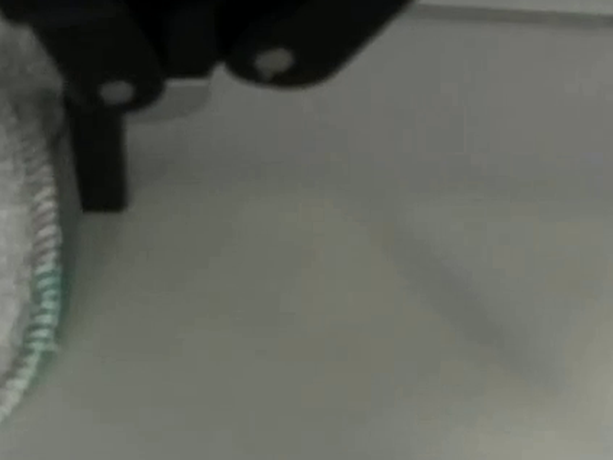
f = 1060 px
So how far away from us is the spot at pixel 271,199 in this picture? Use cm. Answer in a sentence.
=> The camera depth at the spot at pixel 271,199 is 16.3 cm.
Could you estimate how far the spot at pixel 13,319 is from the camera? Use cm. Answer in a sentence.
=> The spot at pixel 13,319 is at a depth of 15.6 cm.
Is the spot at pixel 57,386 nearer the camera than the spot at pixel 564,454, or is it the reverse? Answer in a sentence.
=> Between the spot at pixel 57,386 and the spot at pixel 564,454, the one that comes first in depth is the spot at pixel 564,454.
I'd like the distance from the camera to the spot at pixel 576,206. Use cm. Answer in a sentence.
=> The camera sees the spot at pixel 576,206 at a depth of 14.4 cm.
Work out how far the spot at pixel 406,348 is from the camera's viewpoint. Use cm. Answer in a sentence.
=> The camera is separated from the spot at pixel 406,348 by 14.1 cm.
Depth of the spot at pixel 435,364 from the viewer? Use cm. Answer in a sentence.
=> By my estimate, the spot at pixel 435,364 is 13.9 cm from the camera.
